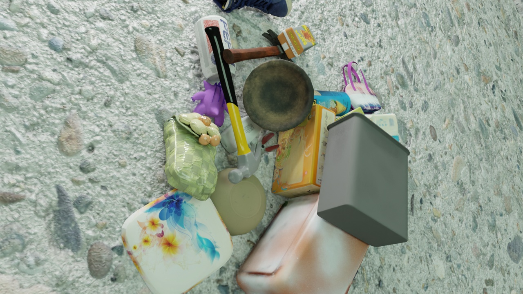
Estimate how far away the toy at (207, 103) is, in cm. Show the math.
Edge pixels: (219, 82), (219, 126)
Physical size ≈ 9.9 cm
Size in the image = 126 − 82 = 44 px
Focal length ≈ 370 px
Distance = focal length × physical size ÷ size in the image = 370 × 9.9 ÷ 44 = 83.2 cm
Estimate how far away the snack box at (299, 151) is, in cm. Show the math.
Edge pixels: (314, 104), (293, 197)
Physical size ≈ 22.9 cm
Size in the image = √((314 − 293)² + (197 − 104)²) = 95 px
Distance = focal length × physical size ÷ size in the image = 370 × 22.9 ÷ 95 = 89.2 cm
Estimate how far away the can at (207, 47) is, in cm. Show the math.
Edge pixels: (206, 15), (218, 81)
Physical size ≈ 15.3 cm
Size in the image = √((218 − 206)² + (81 − 15)²) = 67 px
Distance = focal length × physical size ÷ size in the image = 370 × 15.3 ÷ 67 = 84.5 cm
